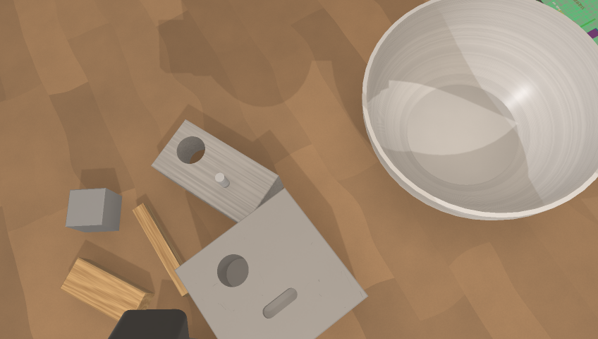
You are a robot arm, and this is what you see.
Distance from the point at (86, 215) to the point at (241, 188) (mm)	106
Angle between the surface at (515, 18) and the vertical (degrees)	11
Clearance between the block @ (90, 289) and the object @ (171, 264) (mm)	17
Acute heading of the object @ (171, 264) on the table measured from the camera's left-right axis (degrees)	55
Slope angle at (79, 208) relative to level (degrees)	0
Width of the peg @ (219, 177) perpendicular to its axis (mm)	6
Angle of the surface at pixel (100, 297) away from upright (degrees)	90
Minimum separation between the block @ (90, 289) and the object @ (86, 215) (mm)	19
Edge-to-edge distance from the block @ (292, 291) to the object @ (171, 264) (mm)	11
